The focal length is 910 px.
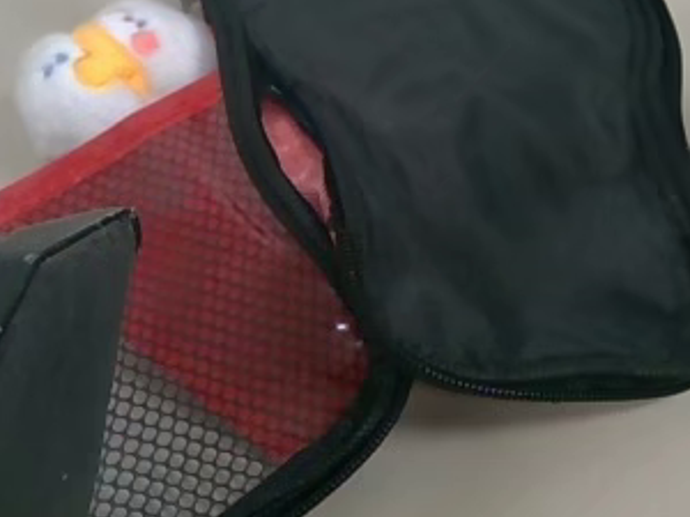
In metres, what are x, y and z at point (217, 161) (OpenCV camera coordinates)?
(-0.036, -0.028, 0.257)

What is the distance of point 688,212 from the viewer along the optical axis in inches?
10.41

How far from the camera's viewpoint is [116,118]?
0.271 m

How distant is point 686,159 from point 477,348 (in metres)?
0.099

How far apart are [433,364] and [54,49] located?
155 millimetres

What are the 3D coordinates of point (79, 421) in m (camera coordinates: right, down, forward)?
(-0.024, 0.015, 0.086)

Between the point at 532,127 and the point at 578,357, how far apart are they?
3.32 inches

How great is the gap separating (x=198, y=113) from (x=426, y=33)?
0.097 meters

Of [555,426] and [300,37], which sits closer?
[555,426]

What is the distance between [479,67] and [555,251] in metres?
0.083

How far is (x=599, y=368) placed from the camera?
9.20 inches

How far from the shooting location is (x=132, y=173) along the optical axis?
0.848 ft

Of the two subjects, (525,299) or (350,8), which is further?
(350,8)

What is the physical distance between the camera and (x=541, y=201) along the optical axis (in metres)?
0.265

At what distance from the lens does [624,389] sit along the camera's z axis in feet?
0.768

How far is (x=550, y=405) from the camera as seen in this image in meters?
0.238

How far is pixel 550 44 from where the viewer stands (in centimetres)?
31.7

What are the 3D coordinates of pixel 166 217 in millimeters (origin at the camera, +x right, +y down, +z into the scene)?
(-49, -12, 251)

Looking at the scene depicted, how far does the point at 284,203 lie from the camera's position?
0.245m

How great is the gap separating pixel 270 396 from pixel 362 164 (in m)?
0.074

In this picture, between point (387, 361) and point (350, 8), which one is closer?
point (387, 361)
